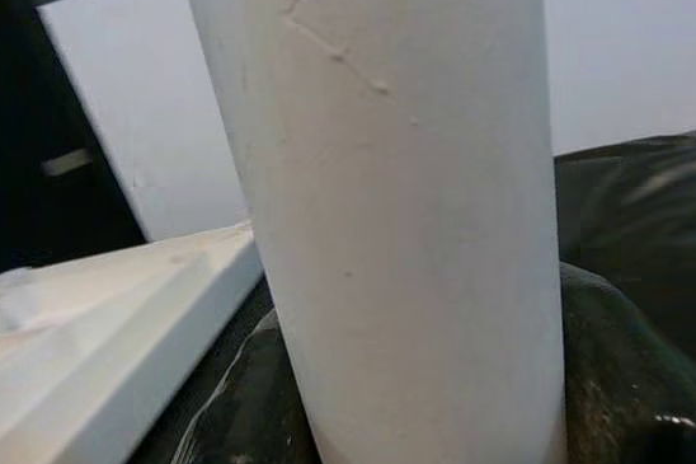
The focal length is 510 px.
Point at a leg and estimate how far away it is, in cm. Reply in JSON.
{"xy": [403, 235], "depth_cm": 5.5}
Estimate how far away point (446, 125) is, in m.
0.053
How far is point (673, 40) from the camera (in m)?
0.524
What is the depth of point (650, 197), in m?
0.308
